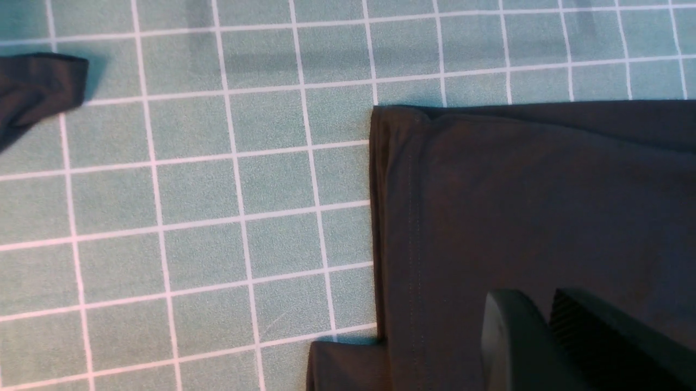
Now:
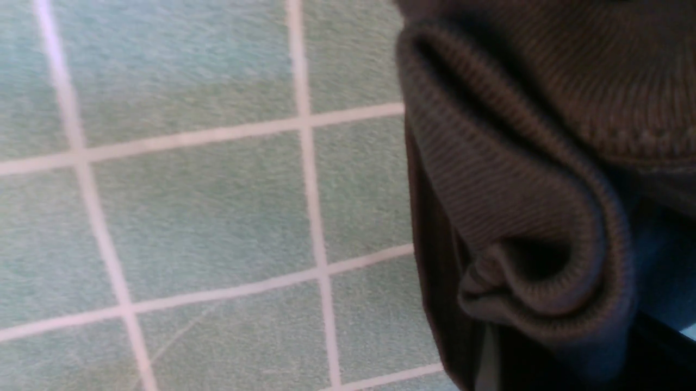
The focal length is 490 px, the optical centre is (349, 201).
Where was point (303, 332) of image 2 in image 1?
out of view
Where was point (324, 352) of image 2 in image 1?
out of view
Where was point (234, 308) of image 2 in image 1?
out of view
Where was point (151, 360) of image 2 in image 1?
out of view
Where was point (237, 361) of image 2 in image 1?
out of view
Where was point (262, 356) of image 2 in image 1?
out of view
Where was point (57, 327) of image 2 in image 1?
out of view
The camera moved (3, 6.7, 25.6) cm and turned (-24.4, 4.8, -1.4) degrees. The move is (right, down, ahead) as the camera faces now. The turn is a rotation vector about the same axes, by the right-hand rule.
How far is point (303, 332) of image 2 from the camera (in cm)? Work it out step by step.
Match in image 1: out of view, so can't triangulate
Depth by eye ≈ 13.5 cm
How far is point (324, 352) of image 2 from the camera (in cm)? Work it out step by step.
Match in image 1: out of view, so can't triangulate
Depth by eye ≈ 14.0 cm
